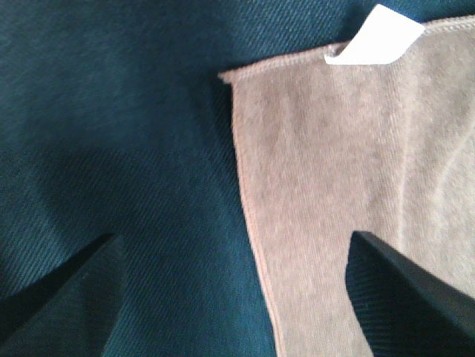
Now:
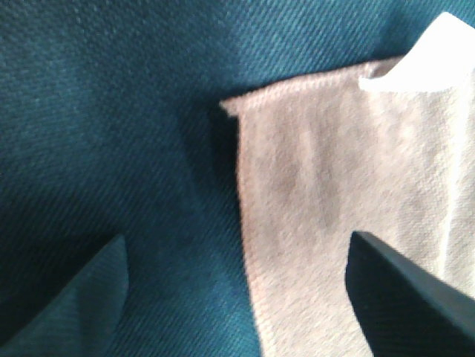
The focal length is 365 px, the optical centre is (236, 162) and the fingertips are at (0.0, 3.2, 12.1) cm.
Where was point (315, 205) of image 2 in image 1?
[294, 155]
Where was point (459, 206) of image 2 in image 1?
[415, 159]
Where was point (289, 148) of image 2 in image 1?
[272, 110]
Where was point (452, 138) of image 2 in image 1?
[402, 103]
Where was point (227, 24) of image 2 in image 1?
[223, 19]
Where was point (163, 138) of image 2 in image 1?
[178, 103]
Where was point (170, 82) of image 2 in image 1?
[182, 62]
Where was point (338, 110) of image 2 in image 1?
[309, 81]
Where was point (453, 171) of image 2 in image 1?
[405, 130]
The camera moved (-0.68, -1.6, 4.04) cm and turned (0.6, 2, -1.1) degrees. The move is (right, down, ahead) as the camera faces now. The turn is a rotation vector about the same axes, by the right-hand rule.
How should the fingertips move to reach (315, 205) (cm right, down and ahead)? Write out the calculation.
In image 1: (294, 155)
Lens distortion: small
Without the rotation = (294, 155) rotated by (-0.6, -2, 1.1) degrees = (281, 160)
Disparity in y = 160 − 205 = -45 px
Pixels from centre = 160 − 162 = -2 px
Depth = (focal length × move down − pixels from centre × move ahead) / disparity = (365 × (-1.6) − (-2) × 4.04) / (-45) = (-584 − (-8.08)) / (-45) = -575.92 / (-45) = 12.8 cm
Right of the camera = (x − centre x) × depth / focal length = (315 − 236) × 12.8 / 365 = 2.8 cm
Down from the camera = (y − centre y) × depth / focal length = (205 − 162) × 12.8 / 365 = 1.5 cm
Offset = (right, down, depth) − fingertips = (2.8, 1.5, 12.8) − (0.0, 3.2, 12.1) = (2.8, -1.7, 0.7) cm
Would closing now pinch that exact spot? maybe
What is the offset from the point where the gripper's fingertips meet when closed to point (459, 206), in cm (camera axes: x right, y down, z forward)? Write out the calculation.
In image 1: (415, 159)
Lens distortion: small
Without the rotation = (415, 159) rotated by (-0.6, -2, 1.1) degrees = (399, 166)
Disparity in x = 399 − 459 = -60 px
Pixels from centre = 399 − 236 = 163 px
Depth = (focal length × move right − pixels from centre × move ahead) / disparity = (365 × (-0.68) − 163 × 4.04) / (-60) = (-248.2 − 658.52) / (-60) = -906.72 / (-60) = 15.1 cm
Right of the camera = (x − centre x) × depth / focal length = (459 − 236) × 15.1 / 365 = 9.2 cm
Down from the camera = (y − centre y) × depth / focal length = (206 − 162) × 15.1 / 365 = 1.8 cm
Offset = (right, down, depth) − fingertips = (9.2, 1.8, 15.1) − (0.0, 3.2, 12.1) = (9.2, -1.4, 3.0) cm
Would closing now pinch that exact spot? no
